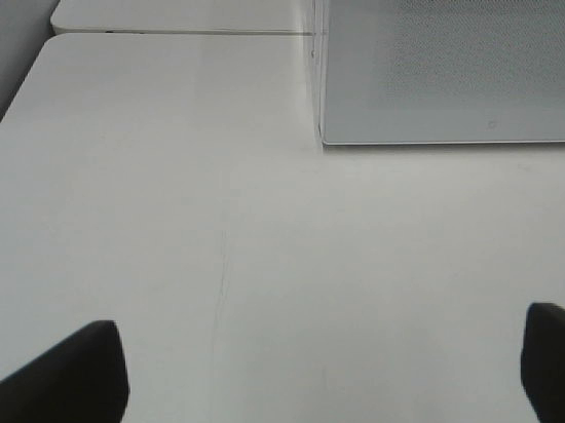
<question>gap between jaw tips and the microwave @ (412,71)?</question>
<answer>The distance separating the microwave from the fingertips is 40.9 centimeters.</answer>
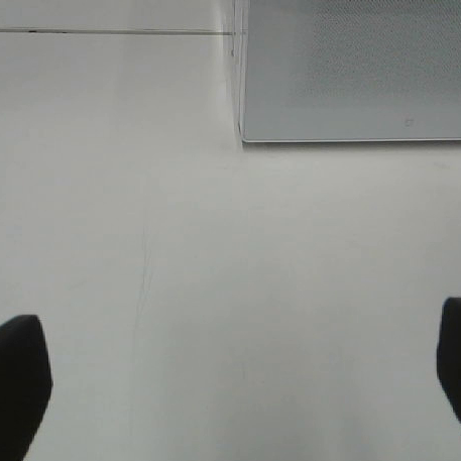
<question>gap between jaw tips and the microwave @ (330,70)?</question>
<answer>The distance separating the microwave from the fingertips is 40.9 centimeters.</answer>
